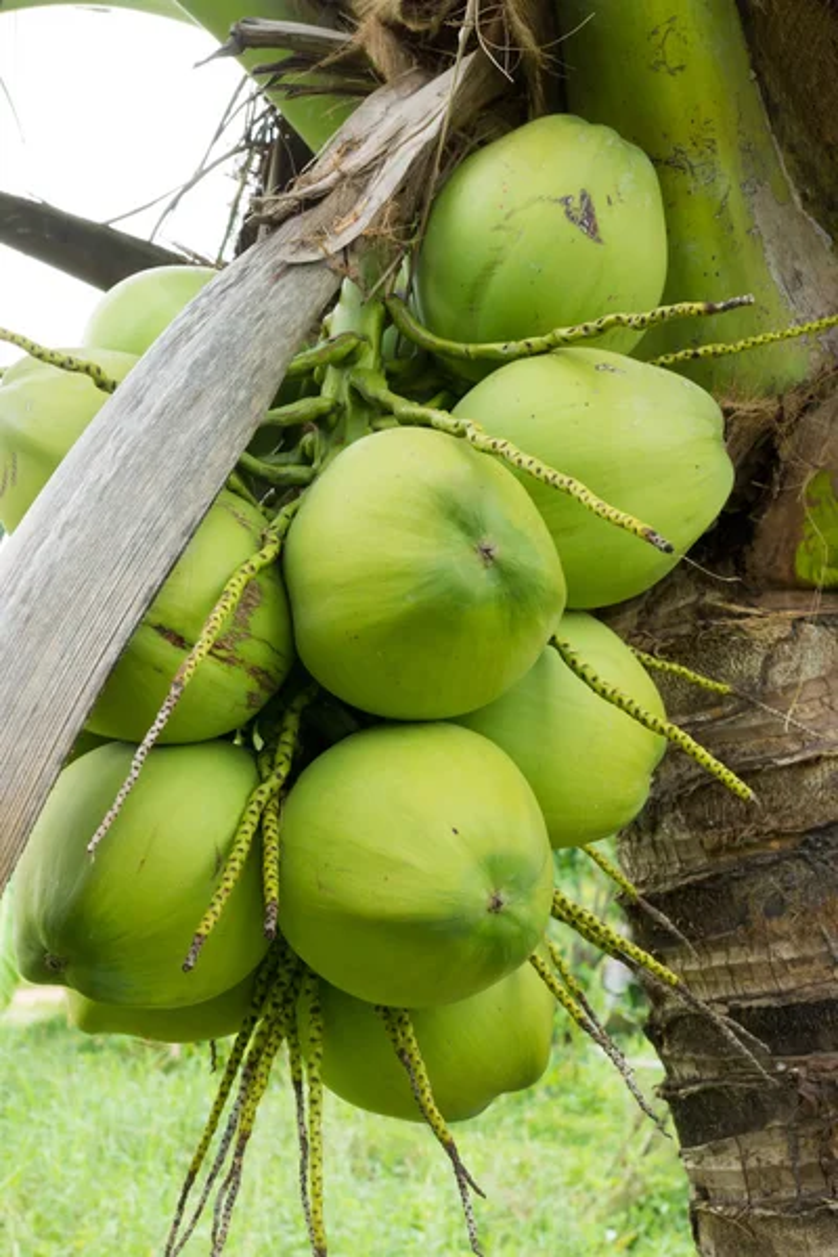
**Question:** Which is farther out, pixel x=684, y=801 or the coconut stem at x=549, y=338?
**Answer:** Of pixel x=684, y=801 and the coconut stem at x=549, y=338, the more distant from the viewpoint is pixel x=684, y=801.

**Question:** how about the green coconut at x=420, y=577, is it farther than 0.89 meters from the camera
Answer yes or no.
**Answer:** yes

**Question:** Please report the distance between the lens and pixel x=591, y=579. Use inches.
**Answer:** The camera is separated from pixel x=591, y=579 by 52.0 inches.

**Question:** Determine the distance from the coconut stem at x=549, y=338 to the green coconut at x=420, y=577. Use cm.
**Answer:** A straight line from the coconut stem at x=549, y=338 to the green coconut at x=420, y=577 would be 18.9 centimeters long.

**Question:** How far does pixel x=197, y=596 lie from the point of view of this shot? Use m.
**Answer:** Pixel x=197, y=596 has a depth from the camera of 1.191 meters.

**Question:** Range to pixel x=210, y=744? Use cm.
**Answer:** Seen from the camera, pixel x=210, y=744 lies at a depth of 123.3 centimeters.

